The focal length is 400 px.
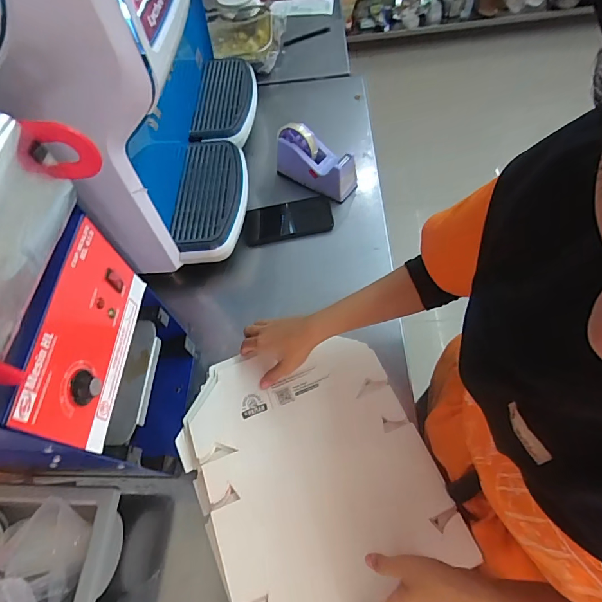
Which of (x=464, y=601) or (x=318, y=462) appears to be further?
(x=318, y=462)

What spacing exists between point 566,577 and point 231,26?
4.043 ft

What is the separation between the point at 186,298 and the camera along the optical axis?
770 mm

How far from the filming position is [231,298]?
0.772 metres

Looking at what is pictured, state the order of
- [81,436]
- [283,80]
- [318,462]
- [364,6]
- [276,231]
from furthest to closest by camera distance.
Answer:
[364,6], [283,80], [276,231], [318,462], [81,436]

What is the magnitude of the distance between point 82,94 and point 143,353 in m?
0.295

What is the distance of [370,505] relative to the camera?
0.524 meters

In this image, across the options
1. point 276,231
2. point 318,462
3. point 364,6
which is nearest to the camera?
point 318,462

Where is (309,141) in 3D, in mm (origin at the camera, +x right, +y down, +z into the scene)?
(15, -300, 761)

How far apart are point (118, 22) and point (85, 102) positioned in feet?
0.304

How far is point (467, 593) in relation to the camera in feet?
1.255

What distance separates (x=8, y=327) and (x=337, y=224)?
1.935 ft

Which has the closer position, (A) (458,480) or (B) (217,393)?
(A) (458,480)

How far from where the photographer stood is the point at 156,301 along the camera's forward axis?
20.91 inches

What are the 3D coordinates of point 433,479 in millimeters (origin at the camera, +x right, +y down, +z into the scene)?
(172, 231, 524)

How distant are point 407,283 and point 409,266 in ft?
0.080

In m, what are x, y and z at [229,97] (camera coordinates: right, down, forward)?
(-0.149, -0.426, 0.845)

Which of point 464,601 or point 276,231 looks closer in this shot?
point 464,601

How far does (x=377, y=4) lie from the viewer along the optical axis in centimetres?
235.4

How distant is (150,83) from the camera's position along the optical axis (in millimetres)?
410

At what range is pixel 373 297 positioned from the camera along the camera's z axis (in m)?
0.537

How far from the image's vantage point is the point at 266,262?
2.507 feet

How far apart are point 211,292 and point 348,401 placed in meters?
0.343
